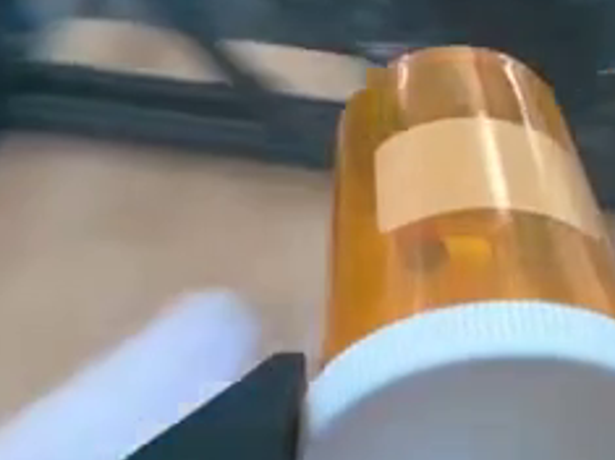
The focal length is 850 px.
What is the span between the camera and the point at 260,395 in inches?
3.56

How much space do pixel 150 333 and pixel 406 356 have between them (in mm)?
353

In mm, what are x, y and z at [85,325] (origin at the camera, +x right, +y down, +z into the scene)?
(-122, 54, 481)

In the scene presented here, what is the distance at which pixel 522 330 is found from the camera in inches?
3.07

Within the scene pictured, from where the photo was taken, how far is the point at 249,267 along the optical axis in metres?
0.54

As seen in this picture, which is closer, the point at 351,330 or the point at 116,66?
the point at 351,330

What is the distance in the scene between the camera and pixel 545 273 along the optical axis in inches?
3.37

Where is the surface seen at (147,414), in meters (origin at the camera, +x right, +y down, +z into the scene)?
(-0.072, 0.085, 0.394)

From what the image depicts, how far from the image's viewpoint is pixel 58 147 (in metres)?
0.61

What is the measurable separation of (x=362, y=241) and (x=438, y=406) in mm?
26

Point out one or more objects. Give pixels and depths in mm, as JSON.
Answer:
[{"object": "bottle", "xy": [472, 294], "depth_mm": 82}]

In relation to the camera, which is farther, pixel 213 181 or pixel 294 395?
pixel 213 181

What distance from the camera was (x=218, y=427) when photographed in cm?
8.1

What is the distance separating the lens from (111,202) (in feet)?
1.87

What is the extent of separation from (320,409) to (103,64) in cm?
62.1

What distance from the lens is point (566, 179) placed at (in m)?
0.11

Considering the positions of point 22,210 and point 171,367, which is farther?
point 22,210

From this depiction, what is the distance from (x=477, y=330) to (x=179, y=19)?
1.769 ft
